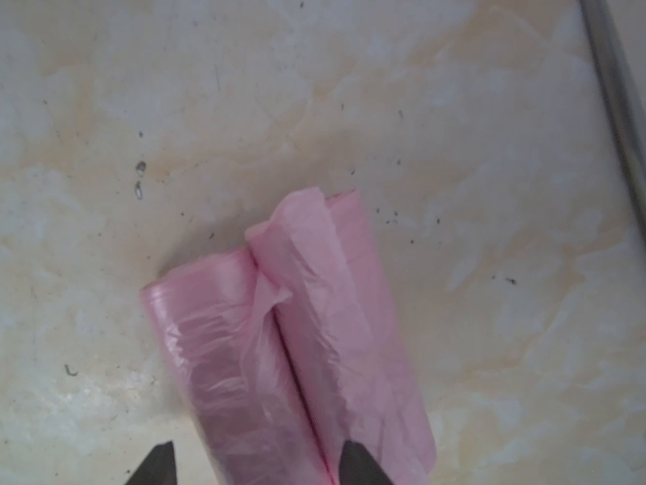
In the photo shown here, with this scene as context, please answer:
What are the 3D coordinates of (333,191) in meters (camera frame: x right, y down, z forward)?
(0.002, -0.017, 0.121)

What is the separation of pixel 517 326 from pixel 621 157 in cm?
7.2

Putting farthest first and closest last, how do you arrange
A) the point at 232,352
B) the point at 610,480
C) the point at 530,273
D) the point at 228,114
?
the point at 610,480 → the point at 530,273 → the point at 228,114 → the point at 232,352

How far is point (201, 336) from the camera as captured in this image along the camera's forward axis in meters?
0.085

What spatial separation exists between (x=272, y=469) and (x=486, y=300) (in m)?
0.102

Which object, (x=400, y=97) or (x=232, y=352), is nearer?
(x=232, y=352)

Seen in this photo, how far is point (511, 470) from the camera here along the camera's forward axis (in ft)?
0.512

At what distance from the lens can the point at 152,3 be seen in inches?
3.87

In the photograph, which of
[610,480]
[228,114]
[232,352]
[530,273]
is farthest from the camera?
[610,480]

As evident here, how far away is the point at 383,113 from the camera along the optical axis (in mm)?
123

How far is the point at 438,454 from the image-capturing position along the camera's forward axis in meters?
0.145

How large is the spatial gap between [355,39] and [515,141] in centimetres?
6.9

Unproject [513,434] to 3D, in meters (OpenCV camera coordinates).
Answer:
(0.080, 0.078, 0.154)

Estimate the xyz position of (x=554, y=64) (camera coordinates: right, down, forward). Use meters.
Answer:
(0.081, -0.059, 0.140)

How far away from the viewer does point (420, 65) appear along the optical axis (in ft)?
0.412

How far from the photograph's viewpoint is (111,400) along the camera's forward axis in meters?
0.104

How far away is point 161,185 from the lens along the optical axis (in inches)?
4.06

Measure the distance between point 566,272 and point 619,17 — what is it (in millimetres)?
87

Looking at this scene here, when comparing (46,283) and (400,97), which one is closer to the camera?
(46,283)

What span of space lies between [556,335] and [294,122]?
0.135m

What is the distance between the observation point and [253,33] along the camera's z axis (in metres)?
0.108

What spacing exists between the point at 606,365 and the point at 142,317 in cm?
19.4

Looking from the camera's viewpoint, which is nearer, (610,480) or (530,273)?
(530,273)
